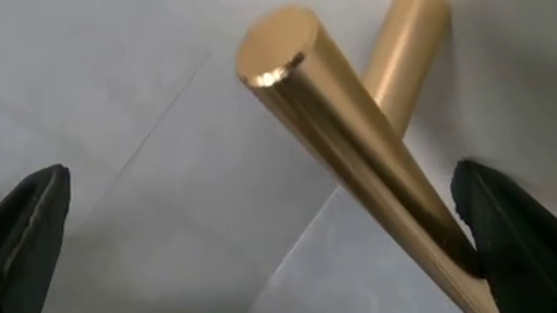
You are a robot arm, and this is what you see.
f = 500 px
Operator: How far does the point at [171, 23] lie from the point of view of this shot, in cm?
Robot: Estimated at 54.0cm.
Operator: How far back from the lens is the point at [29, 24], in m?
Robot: 0.459m or so.
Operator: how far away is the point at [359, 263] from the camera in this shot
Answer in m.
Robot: The point at [359, 263] sits about 0.838m away.
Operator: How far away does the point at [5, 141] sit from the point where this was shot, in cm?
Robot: I'd say 49.4cm.
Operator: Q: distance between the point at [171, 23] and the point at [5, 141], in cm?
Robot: I'd say 21.6cm.
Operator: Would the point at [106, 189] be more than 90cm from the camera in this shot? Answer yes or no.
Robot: no
